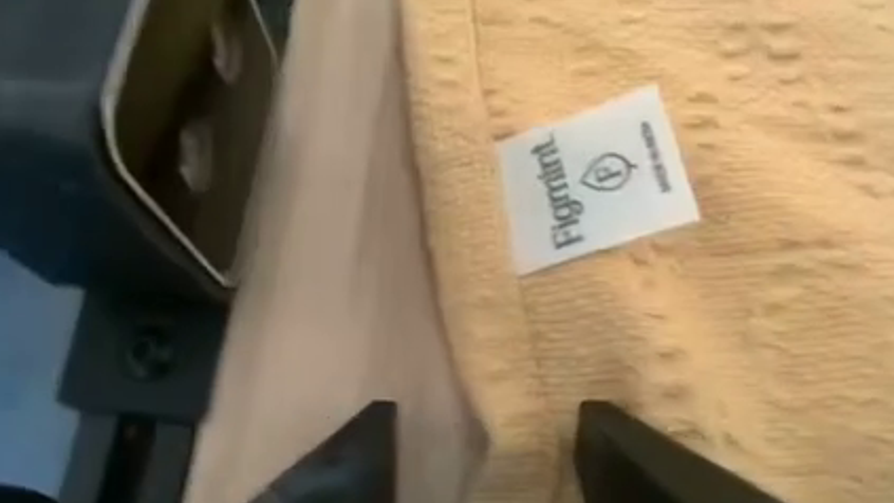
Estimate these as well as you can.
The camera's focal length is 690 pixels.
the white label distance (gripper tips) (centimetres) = 5
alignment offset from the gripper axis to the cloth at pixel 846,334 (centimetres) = right 6, up 2
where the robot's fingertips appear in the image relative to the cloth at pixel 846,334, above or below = below
